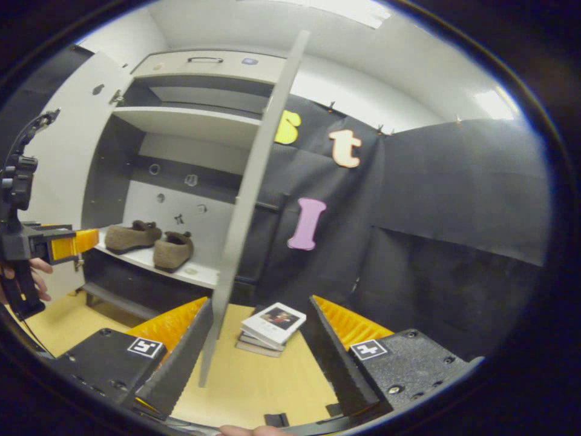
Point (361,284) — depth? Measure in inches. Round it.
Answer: I'd estimate 41 inches.
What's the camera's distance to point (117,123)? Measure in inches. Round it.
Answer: The depth is 14 inches.
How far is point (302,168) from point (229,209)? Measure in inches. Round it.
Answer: Just about 18 inches.
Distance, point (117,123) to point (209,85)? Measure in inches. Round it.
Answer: About 13 inches, straight-line.
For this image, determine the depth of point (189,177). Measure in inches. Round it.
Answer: Its depth is about 25 inches.
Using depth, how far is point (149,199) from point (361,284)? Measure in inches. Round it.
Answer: It's about 47 inches.
